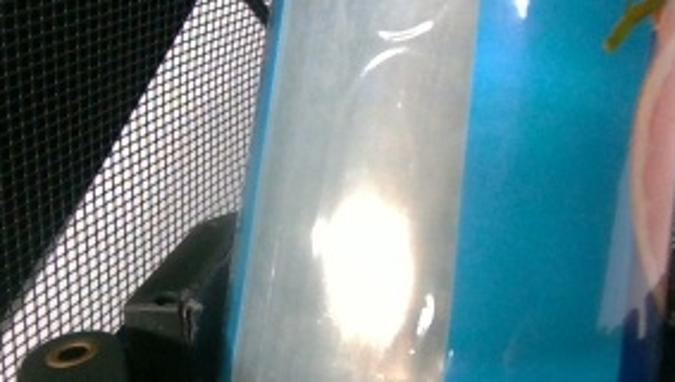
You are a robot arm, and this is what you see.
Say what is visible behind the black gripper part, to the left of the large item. A black mesh
From where this photo was taken, how far away is the point @ (456,237) (m)? Number only. 0.051
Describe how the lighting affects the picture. A strong glare washes out part of the whitish band near the centre.
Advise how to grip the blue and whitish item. Hold it gently but securely, since its smooth surface may be slippery.
Let me know the depth of the surface at (120,273). (Unit: m) Number only. 0.242
